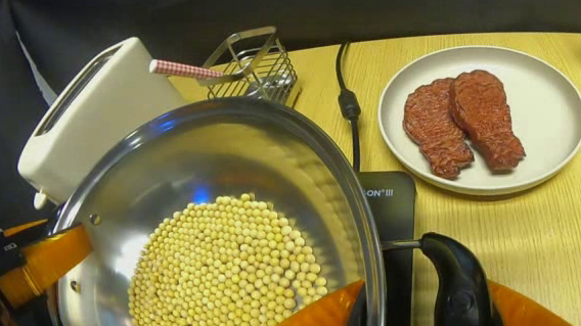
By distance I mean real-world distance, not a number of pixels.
Measured point to point, the spot at pixel <391, 181> and the spot at pixel <522, 13> are 14 inches apart.
The camera depth at the spot at pixel <374, 13> is 17 inches.
A string stretched from the spot at pixel <579, 303> to the spot at pixel <474, 5> would measure 17 inches.
Checking the spot at pixel <474, 5> against the spot at pixel <579, 303>, the one with less depth is the spot at pixel <579, 303>.
The photo places the spot at pixel <391, 181> at a depth of 10 inches.
In the comparison between the spot at pixel <522, 13> and the spot at pixel <508, 270>, the closer to the camera is the spot at pixel <508, 270>.
The spot at pixel <219, 237> lies at roughly 9 inches from the camera.
The straight-line distance between the spot at pixel <508, 270> and the spot at pixel <374, 13> is 17 inches.
